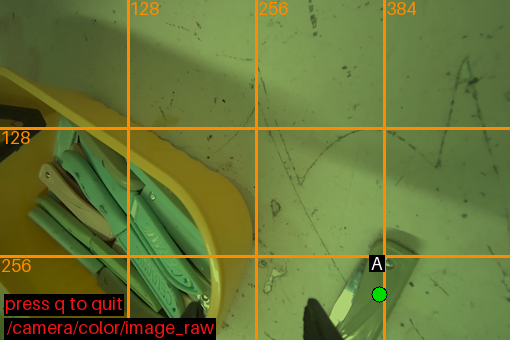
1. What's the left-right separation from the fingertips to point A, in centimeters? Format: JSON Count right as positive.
{"right_cm": 7.0}
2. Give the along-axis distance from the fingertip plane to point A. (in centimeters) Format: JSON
{"answer_cm": 3.6}
